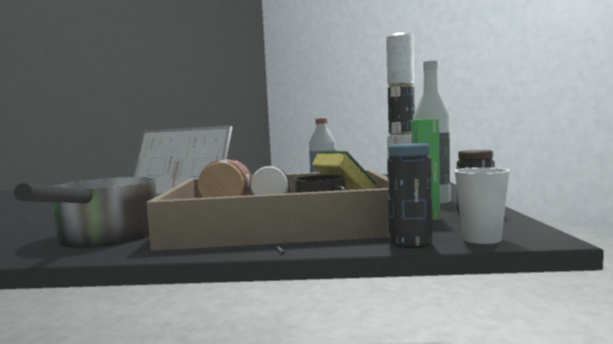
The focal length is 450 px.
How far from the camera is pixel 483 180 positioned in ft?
2.007

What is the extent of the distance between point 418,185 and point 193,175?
0.671 metres

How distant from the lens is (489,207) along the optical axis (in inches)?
24.34

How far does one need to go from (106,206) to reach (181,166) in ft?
1.456

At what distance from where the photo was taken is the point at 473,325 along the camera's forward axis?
1.729 metres

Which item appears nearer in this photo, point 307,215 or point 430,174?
point 430,174

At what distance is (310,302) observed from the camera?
203.1 cm

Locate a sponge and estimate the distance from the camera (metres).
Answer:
[344, 169], 0.778 metres

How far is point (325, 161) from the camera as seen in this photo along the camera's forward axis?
0.800 meters

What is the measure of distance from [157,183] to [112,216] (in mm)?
466

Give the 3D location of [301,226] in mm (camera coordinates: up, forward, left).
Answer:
(-83, 683, 7)

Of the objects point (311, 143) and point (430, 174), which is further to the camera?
point (311, 143)

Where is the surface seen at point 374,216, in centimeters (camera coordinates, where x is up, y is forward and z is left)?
(-6.9, 68.6, -10.4)

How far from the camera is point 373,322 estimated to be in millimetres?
1797

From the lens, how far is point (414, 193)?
0.609 meters

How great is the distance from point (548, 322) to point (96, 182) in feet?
5.587

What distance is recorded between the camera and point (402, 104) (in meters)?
1.094

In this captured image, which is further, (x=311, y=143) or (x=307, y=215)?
(x=311, y=143)

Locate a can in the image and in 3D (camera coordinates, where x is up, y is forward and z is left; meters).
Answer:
[400,59], at (0.273, 1.082, -0.227)

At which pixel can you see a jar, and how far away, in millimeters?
(269, 182), 824 millimeters
